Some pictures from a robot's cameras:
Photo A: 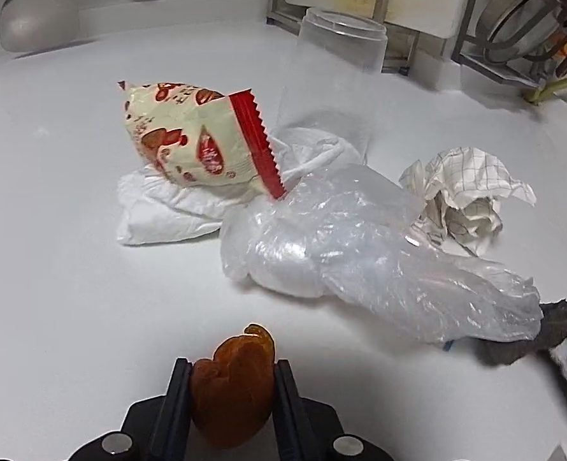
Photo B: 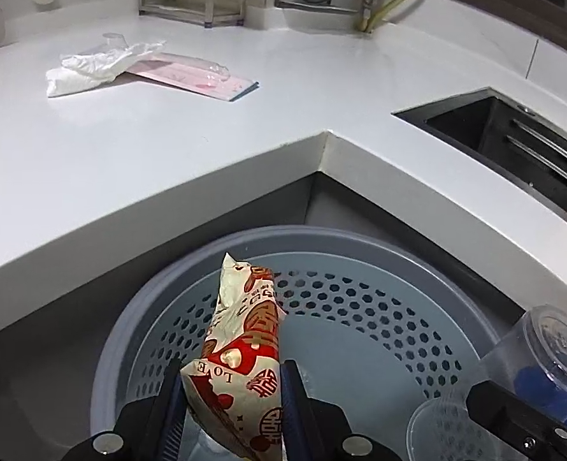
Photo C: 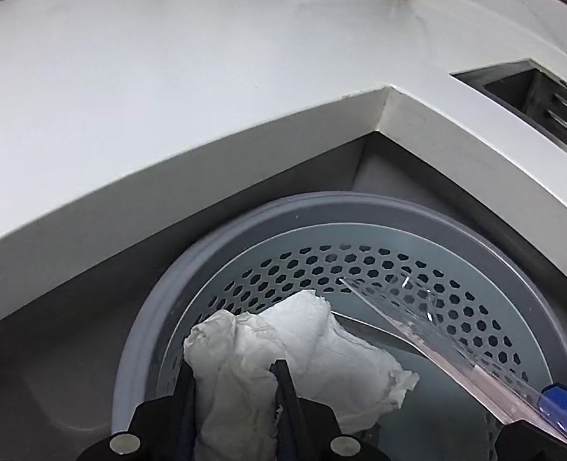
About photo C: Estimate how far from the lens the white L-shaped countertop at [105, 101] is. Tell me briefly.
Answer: 16.8 centimeters from the camera.
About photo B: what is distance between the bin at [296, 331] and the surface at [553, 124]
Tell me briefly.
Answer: roughly 60.3 centimeters
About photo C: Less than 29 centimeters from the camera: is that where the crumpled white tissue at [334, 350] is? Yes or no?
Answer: yes
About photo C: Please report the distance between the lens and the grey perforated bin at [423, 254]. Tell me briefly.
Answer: It's roughly 26.4 centimeters from the lens.
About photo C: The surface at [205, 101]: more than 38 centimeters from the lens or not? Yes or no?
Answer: no
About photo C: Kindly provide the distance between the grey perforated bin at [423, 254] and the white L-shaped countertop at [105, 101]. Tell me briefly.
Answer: It comes to 22.1 centimeters.
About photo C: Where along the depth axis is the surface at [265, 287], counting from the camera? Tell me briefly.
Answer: I'd estimate 26.1 centimeters.
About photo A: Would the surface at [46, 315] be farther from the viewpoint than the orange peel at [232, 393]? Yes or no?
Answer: yes
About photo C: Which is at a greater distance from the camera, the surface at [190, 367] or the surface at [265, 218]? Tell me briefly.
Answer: The surface at [265, 218] lies farther out.
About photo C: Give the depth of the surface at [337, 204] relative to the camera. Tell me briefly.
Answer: Around 23.8 centimeters.
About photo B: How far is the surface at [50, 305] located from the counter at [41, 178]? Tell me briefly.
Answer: Roughly 7.2 centimeters in a straight line.
